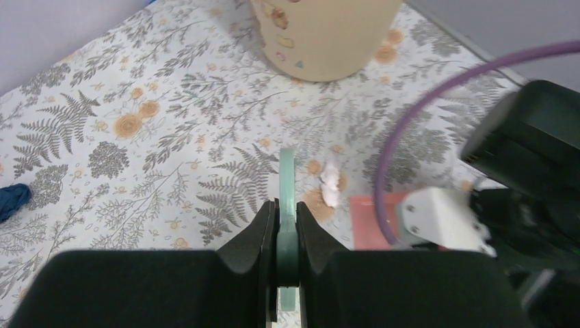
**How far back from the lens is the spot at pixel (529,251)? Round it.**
Approx. 24 cm

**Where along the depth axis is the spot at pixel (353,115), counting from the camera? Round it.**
Approx. 46 cm

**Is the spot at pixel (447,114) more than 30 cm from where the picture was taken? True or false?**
True

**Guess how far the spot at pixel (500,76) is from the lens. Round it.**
Approx. 48 cm

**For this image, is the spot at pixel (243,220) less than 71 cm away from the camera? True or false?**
True

